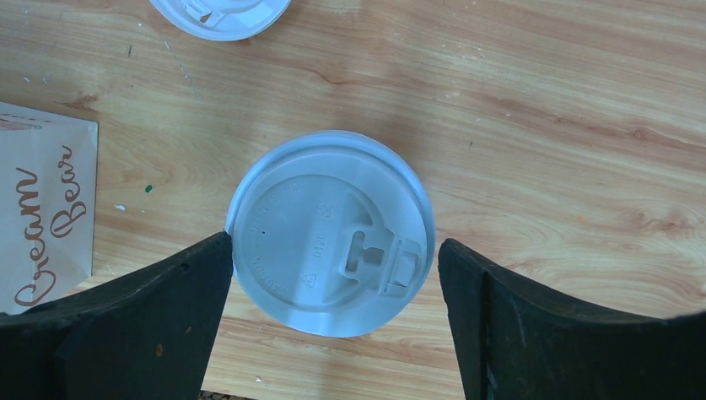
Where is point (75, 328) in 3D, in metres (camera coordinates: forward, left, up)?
(0.064, 0.050, -0.023)

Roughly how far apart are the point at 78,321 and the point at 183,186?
0.192m

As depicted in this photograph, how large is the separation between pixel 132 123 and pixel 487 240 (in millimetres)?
253

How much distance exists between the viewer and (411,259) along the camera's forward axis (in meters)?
0.137

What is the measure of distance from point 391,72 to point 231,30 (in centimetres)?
9.9

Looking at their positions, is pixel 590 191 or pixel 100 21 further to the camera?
pixel 590 191

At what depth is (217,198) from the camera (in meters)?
0.246

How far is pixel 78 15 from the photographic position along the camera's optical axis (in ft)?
0.712

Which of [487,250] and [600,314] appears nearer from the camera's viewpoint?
[600,314]

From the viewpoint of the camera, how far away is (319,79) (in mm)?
228

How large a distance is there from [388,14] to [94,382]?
0.731ft

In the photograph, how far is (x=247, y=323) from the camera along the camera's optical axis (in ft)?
0.883

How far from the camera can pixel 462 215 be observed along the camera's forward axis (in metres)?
0.250

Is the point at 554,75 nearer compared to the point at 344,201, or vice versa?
the point at 344,201

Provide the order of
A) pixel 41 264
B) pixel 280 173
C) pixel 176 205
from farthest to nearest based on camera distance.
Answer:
pixel 176 205 > pixel 41 264 > pixel 280 173

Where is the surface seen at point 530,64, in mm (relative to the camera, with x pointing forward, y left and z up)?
(227, -111, 85)

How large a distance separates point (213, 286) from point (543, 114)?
0.724 ft

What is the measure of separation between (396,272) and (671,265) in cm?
24.7

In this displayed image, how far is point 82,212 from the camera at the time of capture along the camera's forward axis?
232mm

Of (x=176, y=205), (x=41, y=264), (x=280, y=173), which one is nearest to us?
(x=280, y=173)

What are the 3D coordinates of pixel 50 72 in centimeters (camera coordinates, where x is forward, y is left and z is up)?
(22.5, 19.2, 8.1)

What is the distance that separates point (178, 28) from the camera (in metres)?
0.219

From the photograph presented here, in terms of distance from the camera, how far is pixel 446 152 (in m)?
0.240
